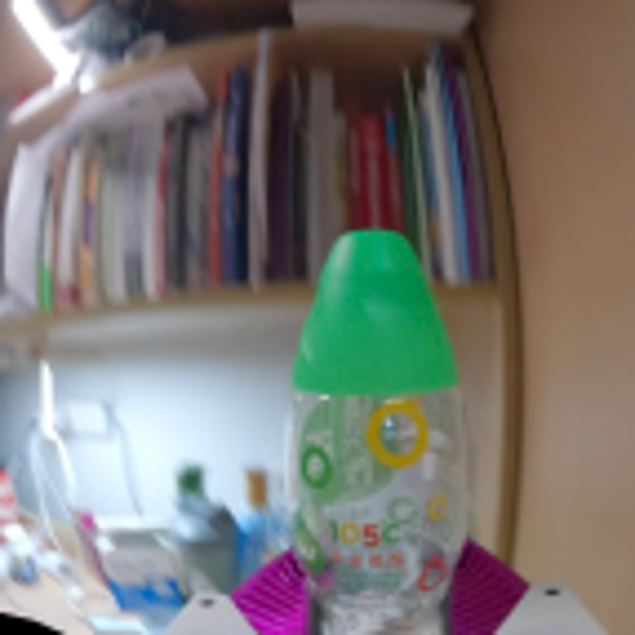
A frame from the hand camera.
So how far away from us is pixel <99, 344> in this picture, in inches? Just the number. 29.5
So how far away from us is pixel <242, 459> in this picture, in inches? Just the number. 28.0
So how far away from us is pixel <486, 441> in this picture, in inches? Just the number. 14.0
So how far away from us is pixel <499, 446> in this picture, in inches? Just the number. 12.6
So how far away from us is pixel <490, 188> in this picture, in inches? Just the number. 13.6
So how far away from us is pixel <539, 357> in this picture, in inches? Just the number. 11.4
